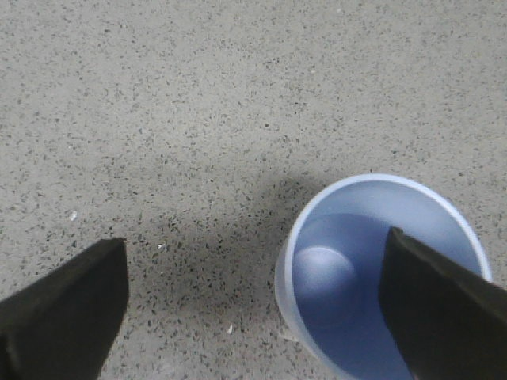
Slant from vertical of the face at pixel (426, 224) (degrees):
5
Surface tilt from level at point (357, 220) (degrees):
86
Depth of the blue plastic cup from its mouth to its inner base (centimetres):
10.5
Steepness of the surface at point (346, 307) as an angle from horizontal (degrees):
5
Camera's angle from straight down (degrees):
17
